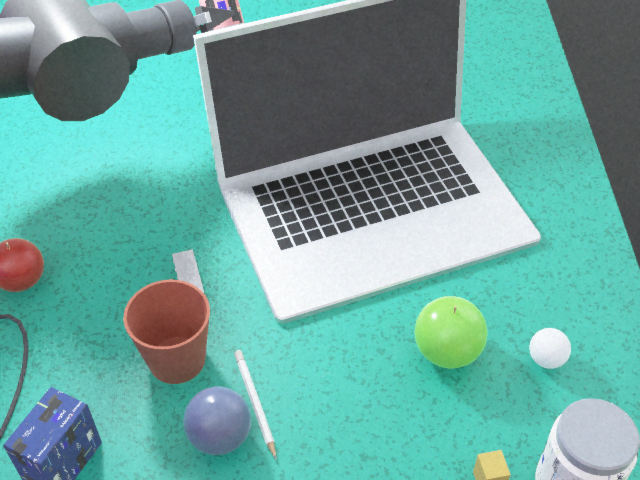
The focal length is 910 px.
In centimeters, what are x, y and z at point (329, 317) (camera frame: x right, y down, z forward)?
(1.1, 8.7, 102.1)

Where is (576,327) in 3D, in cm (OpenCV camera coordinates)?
(28.6, 9.8, 101.1)

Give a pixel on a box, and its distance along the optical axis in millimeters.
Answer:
[54, 439], 837 millimeters

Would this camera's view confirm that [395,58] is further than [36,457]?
Yes

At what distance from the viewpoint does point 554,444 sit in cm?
82.1

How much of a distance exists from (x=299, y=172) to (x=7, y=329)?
0.399 meters

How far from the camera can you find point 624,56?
2681 millimetres

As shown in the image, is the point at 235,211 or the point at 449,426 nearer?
the point at 449,426

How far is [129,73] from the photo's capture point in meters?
1.033

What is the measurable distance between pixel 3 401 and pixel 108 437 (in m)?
0.124

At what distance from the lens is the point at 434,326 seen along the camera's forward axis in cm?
93.5

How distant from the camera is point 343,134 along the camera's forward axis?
1160mm

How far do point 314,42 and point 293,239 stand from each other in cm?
23.3

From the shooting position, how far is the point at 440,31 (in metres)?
1.117

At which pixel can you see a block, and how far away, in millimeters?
[491, 466], 861 millimeters

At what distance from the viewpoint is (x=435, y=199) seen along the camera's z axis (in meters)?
1.122

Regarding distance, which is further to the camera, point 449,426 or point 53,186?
point 53,186

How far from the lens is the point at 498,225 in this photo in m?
1.095

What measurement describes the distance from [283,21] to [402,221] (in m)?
0.275
